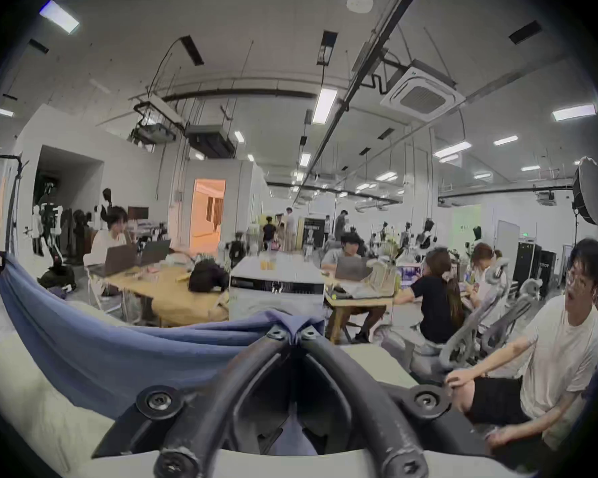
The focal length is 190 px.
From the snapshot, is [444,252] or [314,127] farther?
[314,127]

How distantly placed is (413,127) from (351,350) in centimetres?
691.6

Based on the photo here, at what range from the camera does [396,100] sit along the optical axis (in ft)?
7.15

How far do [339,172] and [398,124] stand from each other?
11.248 feet

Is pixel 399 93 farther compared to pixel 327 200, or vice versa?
pixel 327 200

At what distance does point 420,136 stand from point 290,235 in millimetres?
5893

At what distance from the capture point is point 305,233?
24.861 ft

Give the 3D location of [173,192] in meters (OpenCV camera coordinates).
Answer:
(-3.821, -1.429, 4.882)

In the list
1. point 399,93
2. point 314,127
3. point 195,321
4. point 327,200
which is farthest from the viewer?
point 327,200

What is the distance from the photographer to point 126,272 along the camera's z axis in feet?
3.03

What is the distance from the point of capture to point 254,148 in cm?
682.0

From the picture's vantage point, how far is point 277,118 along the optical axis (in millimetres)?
5633

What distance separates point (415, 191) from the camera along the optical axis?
5.26 m

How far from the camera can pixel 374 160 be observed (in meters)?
7.18

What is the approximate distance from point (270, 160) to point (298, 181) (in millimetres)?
1456

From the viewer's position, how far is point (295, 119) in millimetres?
5690

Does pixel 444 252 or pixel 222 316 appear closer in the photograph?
pixel 444 252

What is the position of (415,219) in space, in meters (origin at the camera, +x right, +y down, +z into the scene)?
(3.667, -0.613, 5.271)

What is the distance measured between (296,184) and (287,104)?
3320 mm

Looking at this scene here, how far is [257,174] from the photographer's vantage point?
247.90 inches

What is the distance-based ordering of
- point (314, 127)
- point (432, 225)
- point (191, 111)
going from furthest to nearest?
1. point (314, 127)
2. point (191, 111)
3. point (432, 225)

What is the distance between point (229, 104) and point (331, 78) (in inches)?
144.11

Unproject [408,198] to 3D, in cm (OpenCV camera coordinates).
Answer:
(362.8, -132.8, 556.9)
